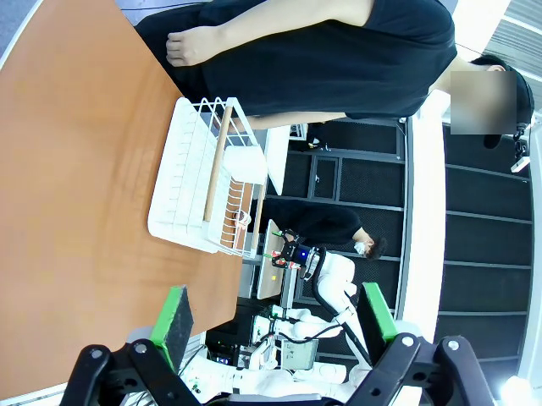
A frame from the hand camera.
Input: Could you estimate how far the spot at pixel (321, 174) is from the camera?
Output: It's about 364.6 centimetres away.
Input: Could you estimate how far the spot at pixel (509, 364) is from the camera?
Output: It's about 259.6 centimetres away.
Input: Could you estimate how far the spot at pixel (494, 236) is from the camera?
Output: It's about 298.7 centimetres away.
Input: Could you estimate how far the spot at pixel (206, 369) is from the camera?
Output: It's about 97.1 centimetres away.
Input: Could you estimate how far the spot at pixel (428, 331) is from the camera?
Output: It's about 292.3 centimetres away.
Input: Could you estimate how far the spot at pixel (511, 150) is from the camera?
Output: It's about 315.2 centimetres away.
